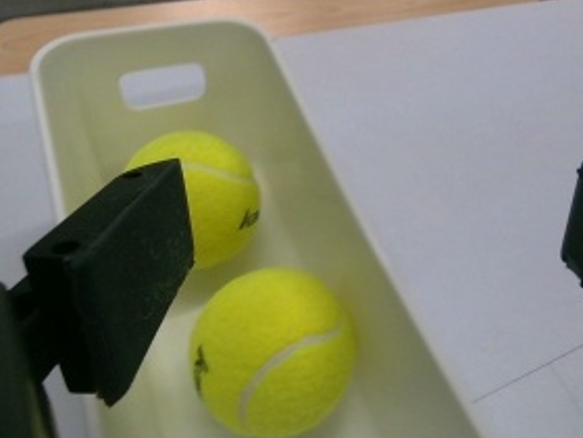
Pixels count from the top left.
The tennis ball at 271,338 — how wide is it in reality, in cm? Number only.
6.5
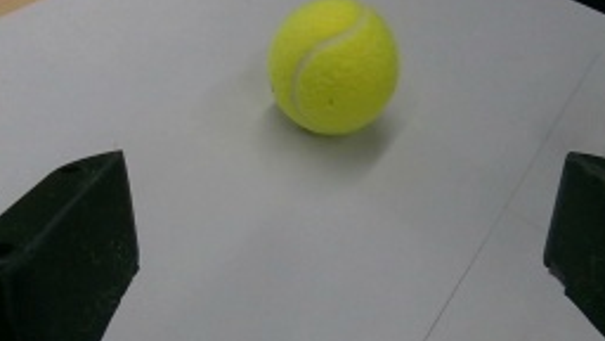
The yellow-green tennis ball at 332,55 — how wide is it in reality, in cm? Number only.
6.3
